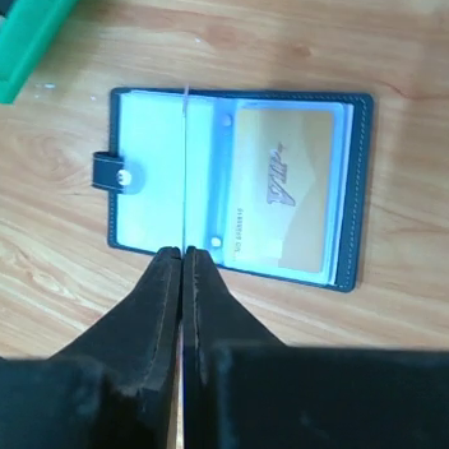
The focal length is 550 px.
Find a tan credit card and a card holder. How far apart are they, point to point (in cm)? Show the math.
Tan credit card: at (282, 149), depth ~ 29.4 cm
Card holder: at (228, 172), depth ~ 30.9 cm
Difference across the image ~ 3.0 cm
Depth difference = 30.9 - 29.4 = 1.5 cm
Straight-line distance = sqrt(difference across the image**2 + depth difference**2) = sqrt(3.0**2 + 1.5**2) = 3.4 cm
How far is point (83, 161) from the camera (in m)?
0.369
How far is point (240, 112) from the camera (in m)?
0.303
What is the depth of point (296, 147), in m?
0.291
